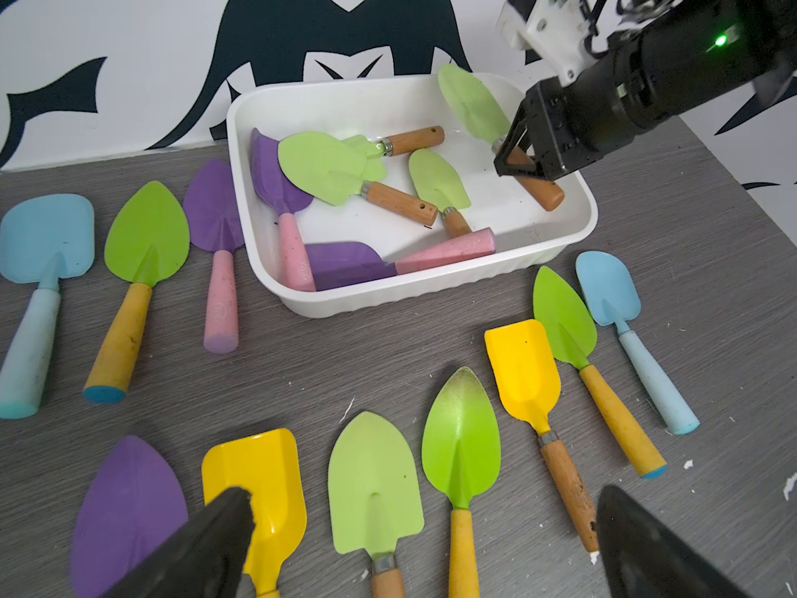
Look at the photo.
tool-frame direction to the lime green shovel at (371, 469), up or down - Down.
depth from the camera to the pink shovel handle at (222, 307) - 30.8 cm.
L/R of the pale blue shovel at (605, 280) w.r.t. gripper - Right.
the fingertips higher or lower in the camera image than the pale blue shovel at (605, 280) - Lower.
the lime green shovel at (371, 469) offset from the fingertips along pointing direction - 14.7 cm.
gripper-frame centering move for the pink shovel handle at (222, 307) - Left by 16.8 cm, down by 5.1 cm.
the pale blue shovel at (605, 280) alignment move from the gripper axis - Right by 22.6 cm, down by 7.8 cm.
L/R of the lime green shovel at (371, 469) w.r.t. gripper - Left.
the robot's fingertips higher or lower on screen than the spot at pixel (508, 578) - Higher.
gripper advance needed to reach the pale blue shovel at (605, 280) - 33.1 cm.
